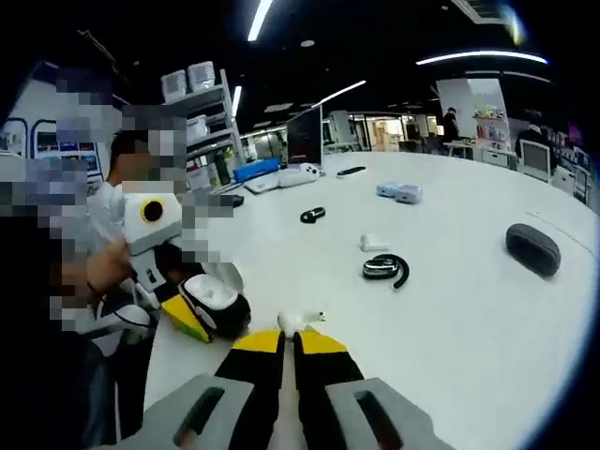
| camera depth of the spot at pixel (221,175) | 1.22 m |
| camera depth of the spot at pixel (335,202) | 0.37 m |
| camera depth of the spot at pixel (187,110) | 1.80 m |
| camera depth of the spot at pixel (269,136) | 5.65 m |
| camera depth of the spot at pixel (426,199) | 0.29 m |
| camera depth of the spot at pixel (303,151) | 0.75 m |
